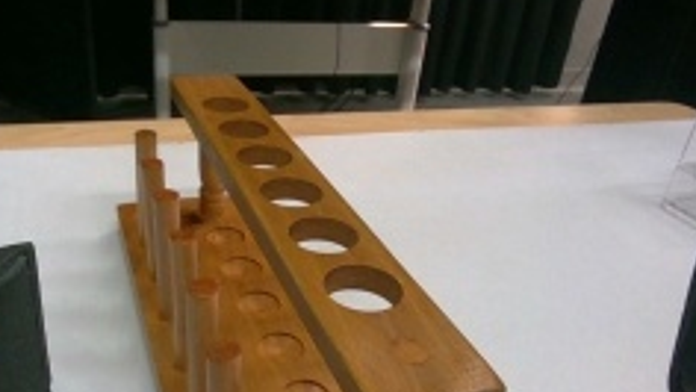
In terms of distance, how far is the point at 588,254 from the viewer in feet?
1.286

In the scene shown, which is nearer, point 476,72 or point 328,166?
point 328,166

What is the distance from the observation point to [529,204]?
0.445 m

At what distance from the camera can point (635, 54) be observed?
158.4 centimetres

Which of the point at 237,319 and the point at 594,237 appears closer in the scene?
the point at 237,319

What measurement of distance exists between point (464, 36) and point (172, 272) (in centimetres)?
248.9

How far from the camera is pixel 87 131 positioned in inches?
20.19

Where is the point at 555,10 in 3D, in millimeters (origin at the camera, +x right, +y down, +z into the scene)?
(817, -730, 2670)

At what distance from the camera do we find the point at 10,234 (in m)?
0.332

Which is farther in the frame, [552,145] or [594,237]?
[552,145]

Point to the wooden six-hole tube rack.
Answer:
(293, 319)

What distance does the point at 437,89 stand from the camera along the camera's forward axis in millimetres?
2626

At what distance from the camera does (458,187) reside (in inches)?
17.98

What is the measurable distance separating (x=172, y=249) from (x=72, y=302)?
104mm

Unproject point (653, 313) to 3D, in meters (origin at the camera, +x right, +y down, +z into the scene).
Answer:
(0.160, 0.063, 0.345)

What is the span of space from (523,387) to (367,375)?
15.3cm

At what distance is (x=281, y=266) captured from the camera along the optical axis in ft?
0.628

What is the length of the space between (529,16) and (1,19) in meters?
1.904
